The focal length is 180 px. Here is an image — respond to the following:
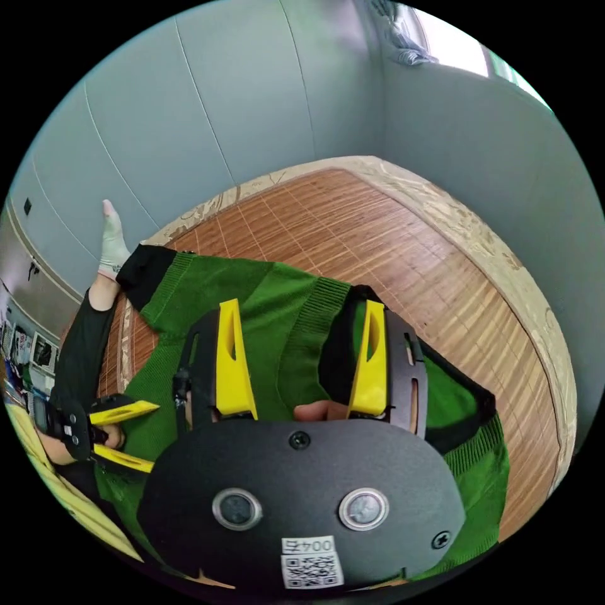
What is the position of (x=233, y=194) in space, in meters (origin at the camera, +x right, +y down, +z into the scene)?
(-0.203, -0.321, 0.419)

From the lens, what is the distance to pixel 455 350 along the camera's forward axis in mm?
184

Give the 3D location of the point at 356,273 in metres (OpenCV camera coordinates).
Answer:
(0.080, -0.053, 0.264)

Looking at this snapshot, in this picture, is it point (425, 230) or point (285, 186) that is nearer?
point (425, 230)

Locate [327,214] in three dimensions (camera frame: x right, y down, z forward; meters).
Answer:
(0.047, -0.194, 0.338)

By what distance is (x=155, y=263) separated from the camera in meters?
0.35

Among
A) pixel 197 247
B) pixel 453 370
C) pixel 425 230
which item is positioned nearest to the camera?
pixel 453 370

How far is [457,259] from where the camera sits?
0.815 feet

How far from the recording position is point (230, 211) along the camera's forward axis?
1.291 feet

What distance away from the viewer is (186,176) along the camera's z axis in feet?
2.35

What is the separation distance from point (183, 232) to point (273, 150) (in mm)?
881

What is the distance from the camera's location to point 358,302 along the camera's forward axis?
0.23 metres

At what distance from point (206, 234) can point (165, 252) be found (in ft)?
0.41

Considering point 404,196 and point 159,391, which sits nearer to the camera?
point 159,391

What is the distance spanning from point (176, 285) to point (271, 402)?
29.6cm

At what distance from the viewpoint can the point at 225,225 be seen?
14.53 inches

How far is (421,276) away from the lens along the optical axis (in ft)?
0.80

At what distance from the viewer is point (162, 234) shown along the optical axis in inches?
16.02

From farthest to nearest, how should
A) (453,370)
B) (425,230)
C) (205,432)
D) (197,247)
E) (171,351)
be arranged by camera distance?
(197,247) → (425,230) → (171,351) → (453,370) → (205,432)

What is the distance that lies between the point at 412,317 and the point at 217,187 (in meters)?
1.20

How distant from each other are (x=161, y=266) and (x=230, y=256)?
206mm

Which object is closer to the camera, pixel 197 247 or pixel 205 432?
pixel 205 432

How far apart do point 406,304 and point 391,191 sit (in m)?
0.33
